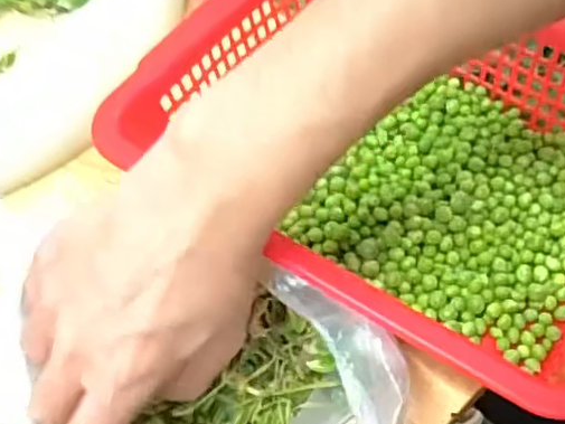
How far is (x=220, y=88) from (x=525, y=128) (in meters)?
0.23

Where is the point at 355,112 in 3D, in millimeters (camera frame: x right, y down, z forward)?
(31, -39, 290)

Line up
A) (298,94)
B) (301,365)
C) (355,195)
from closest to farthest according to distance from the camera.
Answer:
(298,94), (301,365), (355,195)

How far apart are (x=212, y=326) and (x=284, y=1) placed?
245mm

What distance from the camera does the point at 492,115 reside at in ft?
1.49

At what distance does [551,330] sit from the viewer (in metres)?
0.38

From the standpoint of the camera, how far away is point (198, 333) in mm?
317

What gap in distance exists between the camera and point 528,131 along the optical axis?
0.44 metres

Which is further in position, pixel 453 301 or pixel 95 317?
pixel 453 301

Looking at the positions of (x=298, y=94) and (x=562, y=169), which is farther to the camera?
(x=562, y=169)

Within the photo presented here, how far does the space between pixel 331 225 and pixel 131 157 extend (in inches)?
4.41

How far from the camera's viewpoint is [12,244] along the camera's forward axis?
1.483 feet

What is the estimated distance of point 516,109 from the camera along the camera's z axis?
0.45m

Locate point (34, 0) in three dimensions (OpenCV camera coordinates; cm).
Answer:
(-15.6, -13.5, 52.1)

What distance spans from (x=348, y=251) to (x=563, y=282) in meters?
0.13

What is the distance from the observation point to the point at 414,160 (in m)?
0.44

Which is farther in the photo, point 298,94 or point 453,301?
point 453,301

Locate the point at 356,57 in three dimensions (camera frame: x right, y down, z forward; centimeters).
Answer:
(3.1, -6.0, 28.7)

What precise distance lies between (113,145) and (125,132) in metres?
0.01

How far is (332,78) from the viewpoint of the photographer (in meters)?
0.29

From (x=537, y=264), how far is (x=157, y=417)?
0.732 ft

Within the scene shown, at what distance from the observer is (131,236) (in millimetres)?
310

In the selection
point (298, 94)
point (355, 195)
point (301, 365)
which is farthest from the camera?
point (355, 195)
